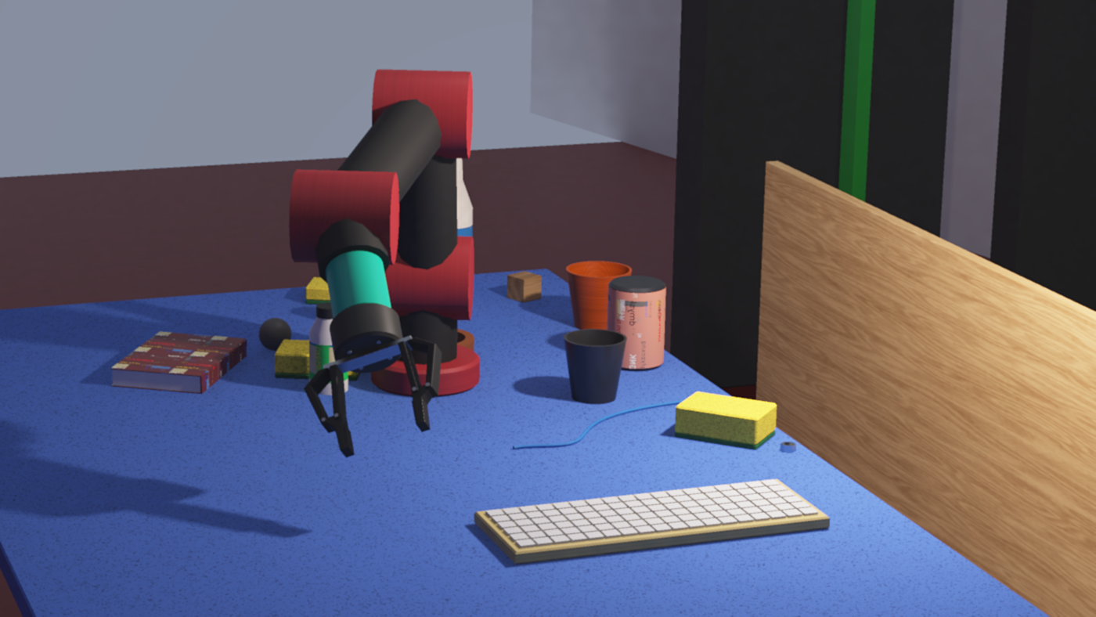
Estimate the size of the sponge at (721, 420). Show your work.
Actual size ≈ 11.9 cm
Edges: (675, 413), (775, 428)
Size in pixels = sqrt((775 - 675)^2 + (428 - 413)^2) = 101 px
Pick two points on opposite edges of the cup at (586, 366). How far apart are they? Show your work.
Actual size ≈ 6.5 cm
Edges: (567, 366), (621, 366)
Size in pixels = 621 - 567 = 54 px
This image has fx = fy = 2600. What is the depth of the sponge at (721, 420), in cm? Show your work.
Distance from the camera = focal length * actual size / size in pixels = 2600 * 11.9 / 101 = 306.3 cm
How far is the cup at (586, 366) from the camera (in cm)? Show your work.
Distance from the camera = focal length * actual size / size in pixels = 2600 * 6.5 / 54 = 313.0 cm
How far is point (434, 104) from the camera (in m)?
3.07
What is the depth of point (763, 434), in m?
3.06
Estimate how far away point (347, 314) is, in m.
2.82
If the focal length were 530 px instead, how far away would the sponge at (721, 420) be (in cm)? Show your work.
Distance from the camera = focal length * actual size / size in pixels = 530 * 11.9 / 101 = 62.4 cm
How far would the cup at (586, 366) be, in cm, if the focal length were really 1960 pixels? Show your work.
Distance from the camera = focal length * actual size / size in pixels = 1960 * 6.5 / 54 = 235.9 cm
